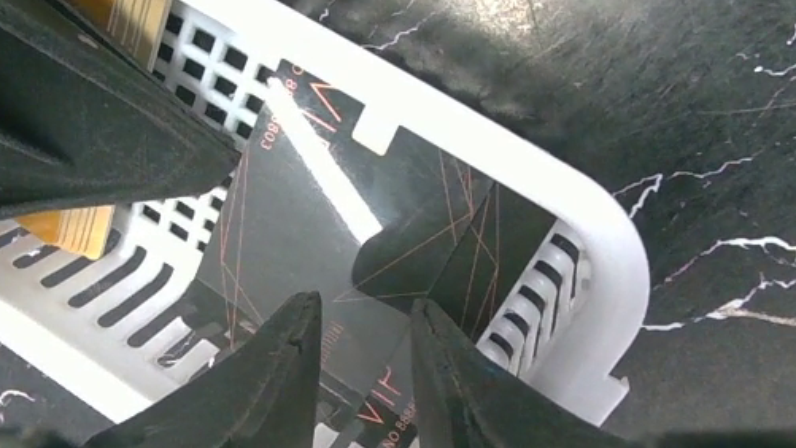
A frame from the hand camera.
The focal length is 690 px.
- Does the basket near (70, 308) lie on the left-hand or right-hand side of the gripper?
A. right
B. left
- B
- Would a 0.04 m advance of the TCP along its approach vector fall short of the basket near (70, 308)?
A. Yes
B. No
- B
